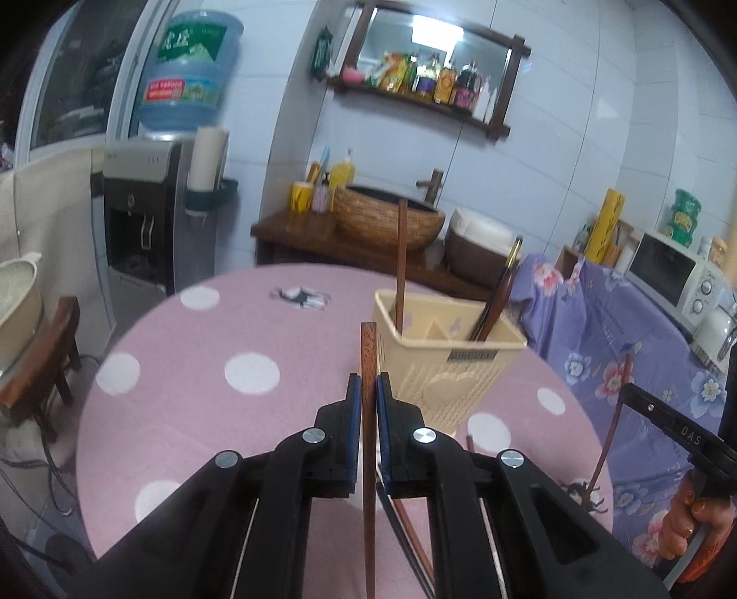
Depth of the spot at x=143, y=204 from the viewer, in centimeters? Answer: roughly 54.2 cm
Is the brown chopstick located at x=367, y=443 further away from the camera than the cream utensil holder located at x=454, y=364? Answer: no
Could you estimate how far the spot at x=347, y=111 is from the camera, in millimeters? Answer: roughly 980 mm
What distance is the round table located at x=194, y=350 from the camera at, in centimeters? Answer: roughly 32.2 cm
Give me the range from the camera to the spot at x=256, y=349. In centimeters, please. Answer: roughly 36.2 cm
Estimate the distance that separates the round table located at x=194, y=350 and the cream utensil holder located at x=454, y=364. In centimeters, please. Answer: roughly 31.9 cm
